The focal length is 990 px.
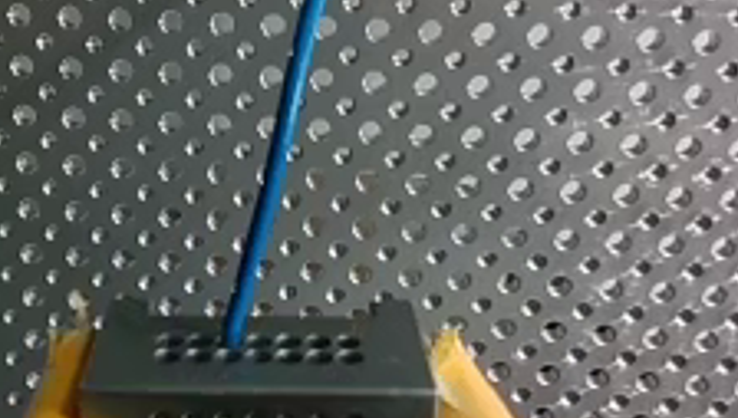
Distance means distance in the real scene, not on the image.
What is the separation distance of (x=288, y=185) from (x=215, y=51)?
0.061 m

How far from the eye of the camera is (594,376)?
434 mm

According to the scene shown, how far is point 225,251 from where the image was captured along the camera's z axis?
1.341 ft

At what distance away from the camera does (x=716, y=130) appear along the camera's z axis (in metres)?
0.400

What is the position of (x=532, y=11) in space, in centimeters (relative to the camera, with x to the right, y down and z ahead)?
(6.0, -7.4, 38.3)

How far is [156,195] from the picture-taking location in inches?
15.76

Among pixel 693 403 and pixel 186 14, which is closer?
pixel 186 14

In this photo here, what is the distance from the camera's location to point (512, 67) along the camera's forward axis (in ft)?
1.284

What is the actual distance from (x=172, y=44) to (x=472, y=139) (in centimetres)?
12.4

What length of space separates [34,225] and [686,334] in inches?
10.73

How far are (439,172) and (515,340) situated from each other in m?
0.080

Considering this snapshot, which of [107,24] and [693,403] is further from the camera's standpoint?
[693,403]

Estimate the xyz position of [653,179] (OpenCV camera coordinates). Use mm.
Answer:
(110, -11, 405)

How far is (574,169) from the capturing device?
402 mm

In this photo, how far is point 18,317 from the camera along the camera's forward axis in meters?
0.415

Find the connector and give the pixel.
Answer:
(258,373)

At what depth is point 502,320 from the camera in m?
0.424

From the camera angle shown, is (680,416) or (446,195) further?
(680,416)
